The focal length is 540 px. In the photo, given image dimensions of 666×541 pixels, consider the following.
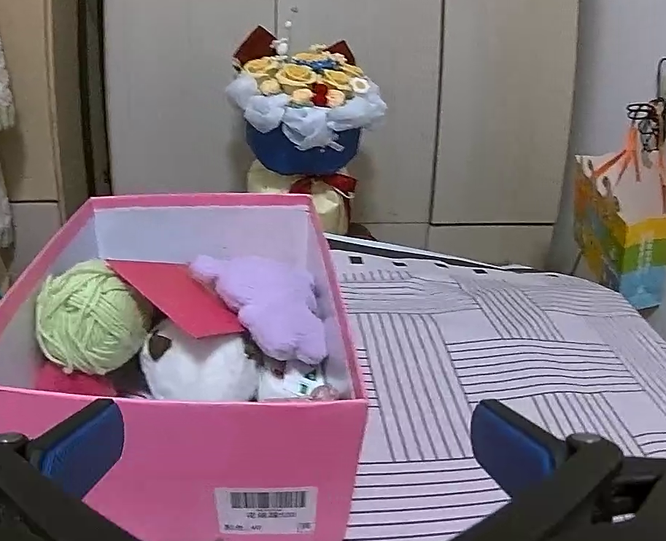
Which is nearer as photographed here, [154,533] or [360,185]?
[154,533]

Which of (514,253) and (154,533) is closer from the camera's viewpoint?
(154,533)

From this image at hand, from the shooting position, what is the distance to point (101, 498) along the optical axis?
240 millimetres

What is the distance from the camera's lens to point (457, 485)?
0.33m

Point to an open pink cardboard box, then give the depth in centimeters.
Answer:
[168,469], 23.3 centimeters

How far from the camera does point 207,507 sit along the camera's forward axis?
0.812ft

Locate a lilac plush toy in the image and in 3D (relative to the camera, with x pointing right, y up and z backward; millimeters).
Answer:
(270, 302), at (-41, -21, -363)

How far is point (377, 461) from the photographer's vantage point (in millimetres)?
349

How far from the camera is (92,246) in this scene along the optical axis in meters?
0.46

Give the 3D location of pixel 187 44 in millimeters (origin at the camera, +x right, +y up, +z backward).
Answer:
(-285, 457, -1001)

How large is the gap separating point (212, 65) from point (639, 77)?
2.861ft

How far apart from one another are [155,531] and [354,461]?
0.12 meters

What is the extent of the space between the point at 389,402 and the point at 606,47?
1.05 m

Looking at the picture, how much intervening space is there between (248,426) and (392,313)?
318 mm

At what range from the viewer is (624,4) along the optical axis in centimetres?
95.0

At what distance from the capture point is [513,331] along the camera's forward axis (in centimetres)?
50.3

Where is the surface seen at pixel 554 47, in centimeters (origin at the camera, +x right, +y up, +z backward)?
(51.7, 51.2, -110.7)

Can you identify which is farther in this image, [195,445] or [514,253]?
[514,253]

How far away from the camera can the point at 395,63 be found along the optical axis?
3.545 feet

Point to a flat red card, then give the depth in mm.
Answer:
[187, 302], 344 mm
